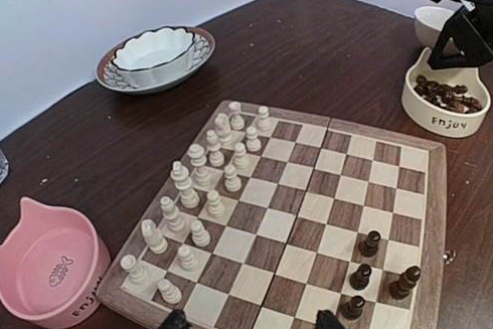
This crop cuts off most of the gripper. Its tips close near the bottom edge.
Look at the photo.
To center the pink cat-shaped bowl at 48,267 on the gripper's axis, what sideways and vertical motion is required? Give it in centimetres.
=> The gripper should go 21.5 centimetres left and 15.0 centimetres down.
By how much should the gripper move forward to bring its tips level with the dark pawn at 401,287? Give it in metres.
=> 0.103 metres or so.
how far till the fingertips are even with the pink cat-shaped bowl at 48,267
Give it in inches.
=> 6.3 inches forward.
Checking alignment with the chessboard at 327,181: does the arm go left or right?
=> Going by the photo, right.
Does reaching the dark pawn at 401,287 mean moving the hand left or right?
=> Right, no doubt.
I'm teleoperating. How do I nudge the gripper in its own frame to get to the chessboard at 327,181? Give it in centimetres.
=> The fingertips will meet the chessboard at 327,181 after a gripper-frame move of 7.5 centimetres right, 7.8 centimetres down and 22.8 centimetres forward.
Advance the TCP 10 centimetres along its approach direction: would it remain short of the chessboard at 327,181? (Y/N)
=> Y
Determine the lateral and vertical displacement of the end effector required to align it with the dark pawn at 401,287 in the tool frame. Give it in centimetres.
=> The in-plane displacement from the gripper axis to the dark pawn at 401,287 amounts to 11.6 centimetres right and 10.3 centimetres down.
